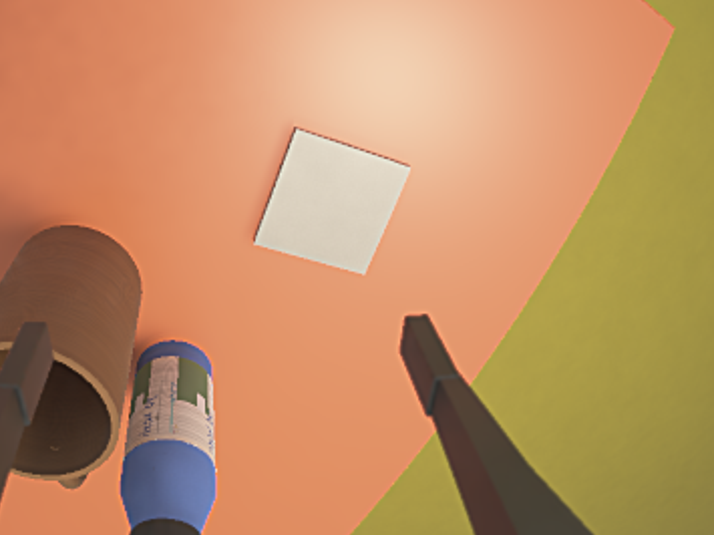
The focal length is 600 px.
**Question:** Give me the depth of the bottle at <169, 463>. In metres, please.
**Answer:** 0.231 metres or so.

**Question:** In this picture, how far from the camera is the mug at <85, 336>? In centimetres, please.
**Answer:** Roughly 20.2 centimetres from the viewpoint.

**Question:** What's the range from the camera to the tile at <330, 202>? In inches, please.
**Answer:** I'd estimate 11.3 inches.

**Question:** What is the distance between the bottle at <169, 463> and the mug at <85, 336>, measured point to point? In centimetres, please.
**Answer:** I get 6.7 centimetres.

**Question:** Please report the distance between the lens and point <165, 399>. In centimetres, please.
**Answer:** 26.6 centimetres, roughly.

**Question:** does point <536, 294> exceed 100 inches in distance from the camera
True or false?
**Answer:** false

